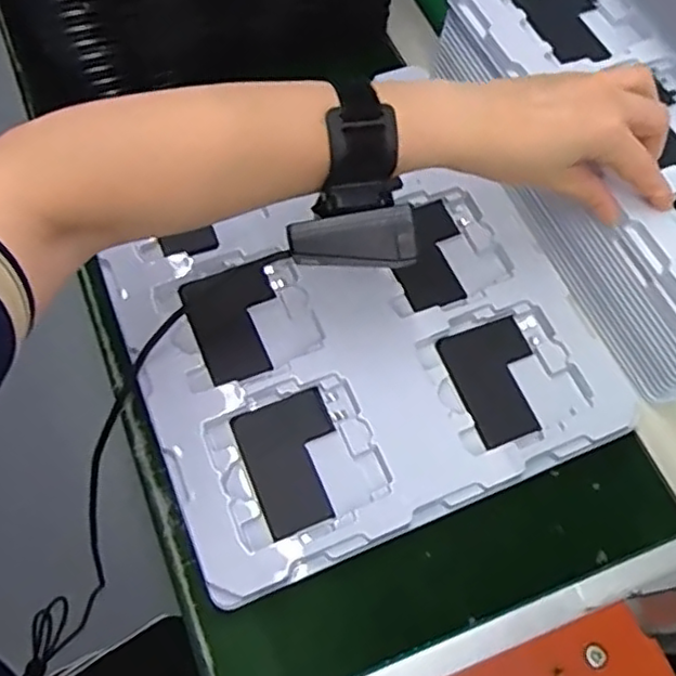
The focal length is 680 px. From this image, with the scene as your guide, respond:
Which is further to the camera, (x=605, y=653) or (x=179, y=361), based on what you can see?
(x=179, y=361)

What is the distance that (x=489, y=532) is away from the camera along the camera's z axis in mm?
404

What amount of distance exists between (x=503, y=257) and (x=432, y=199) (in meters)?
0.07

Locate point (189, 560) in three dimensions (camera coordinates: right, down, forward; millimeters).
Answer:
(-86, 128, 390)

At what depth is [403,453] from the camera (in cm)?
40.1

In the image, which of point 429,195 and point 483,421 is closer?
point 483,421

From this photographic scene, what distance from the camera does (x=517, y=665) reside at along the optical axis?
273mm

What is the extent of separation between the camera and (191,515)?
0.38 meters

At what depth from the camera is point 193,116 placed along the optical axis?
1.044 ft

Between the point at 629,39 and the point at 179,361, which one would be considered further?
the point at 629,39

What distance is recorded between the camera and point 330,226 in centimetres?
36.0

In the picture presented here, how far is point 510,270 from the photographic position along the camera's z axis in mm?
462

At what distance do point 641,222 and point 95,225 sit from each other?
0.31m

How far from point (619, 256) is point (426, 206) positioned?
13.6cm

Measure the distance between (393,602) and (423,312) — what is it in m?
0.18

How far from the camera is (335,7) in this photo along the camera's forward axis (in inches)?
20.82

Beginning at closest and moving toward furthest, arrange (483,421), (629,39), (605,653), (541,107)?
1. (605,653)
2. (541,107)
3. (483,421)
4. (629,39)

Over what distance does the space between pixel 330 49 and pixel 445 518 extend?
1.277 ft

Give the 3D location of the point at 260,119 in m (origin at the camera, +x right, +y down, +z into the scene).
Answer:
(-0.037, -0.105, 0.325)

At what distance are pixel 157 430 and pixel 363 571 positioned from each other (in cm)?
14.6

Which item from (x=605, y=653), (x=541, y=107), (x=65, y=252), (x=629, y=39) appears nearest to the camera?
(x=605, y=653)

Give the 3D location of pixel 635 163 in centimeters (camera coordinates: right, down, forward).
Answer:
(16.5, -9.7, 37.6)

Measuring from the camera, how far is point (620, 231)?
16.28 inches
